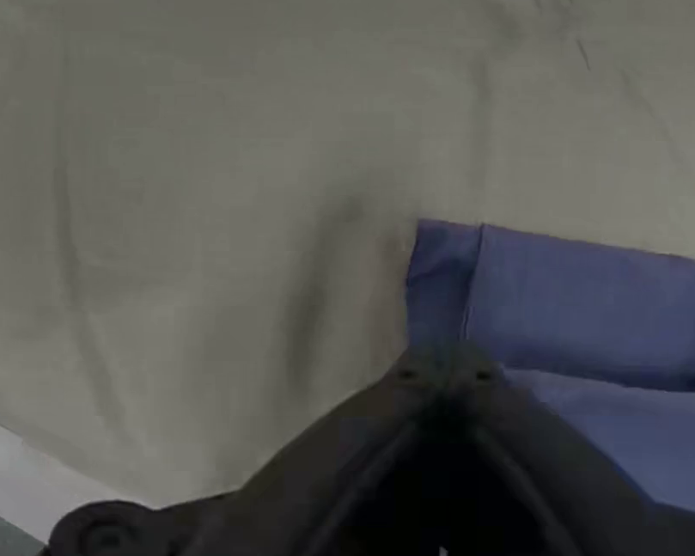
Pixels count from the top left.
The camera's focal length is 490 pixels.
Q1. Measure the straight-line distance from the spot at pixel x=619, y=64 to the spot at pixel x=550, y=86. [cm]
A1. 7.0

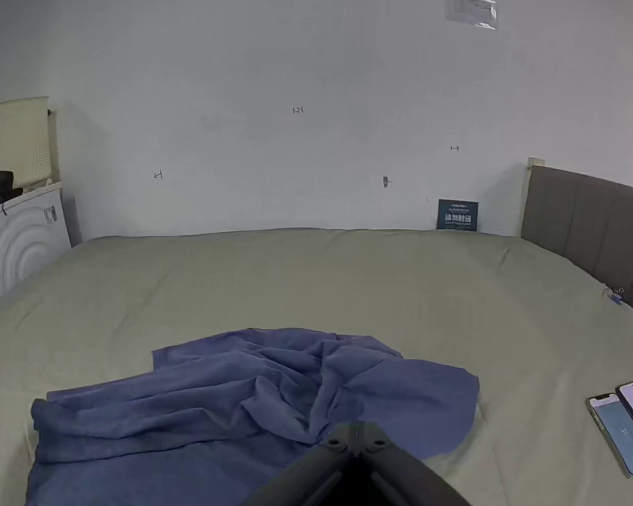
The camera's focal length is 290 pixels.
Q2. Measure the straight-line distance from the spot at pixel x=441, y=288 to the spot at pixel x=144, y=432. [cm]
A2. 59.7

